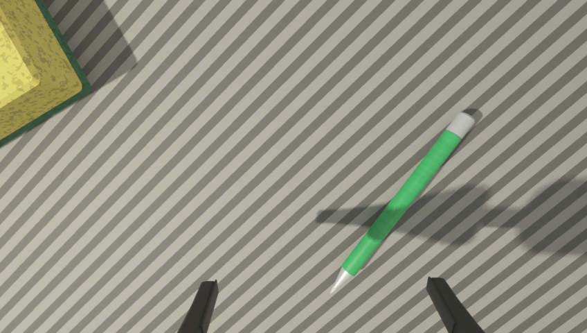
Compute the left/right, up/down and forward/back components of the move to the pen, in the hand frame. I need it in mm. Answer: right by 46 millimetres, up by 18 millimetres, forward by 43 millimetres
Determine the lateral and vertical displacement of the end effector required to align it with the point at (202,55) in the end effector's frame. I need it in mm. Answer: left by 62 millimetres, up by 85 millimetres
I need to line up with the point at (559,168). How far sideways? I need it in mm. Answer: right by 128 millimetres
